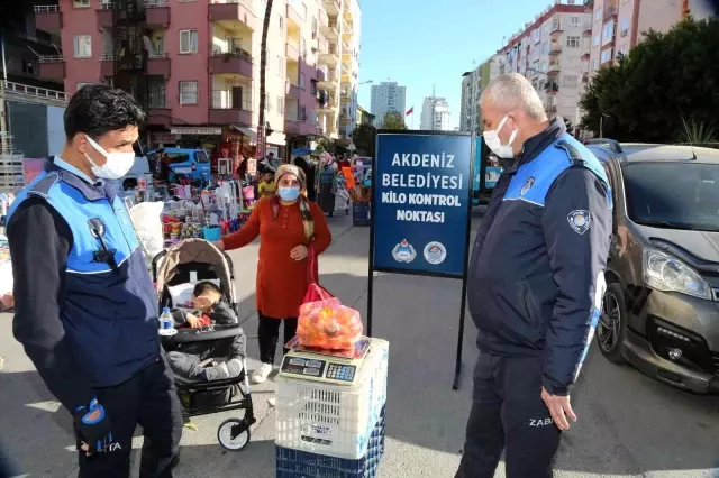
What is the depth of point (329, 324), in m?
2.80
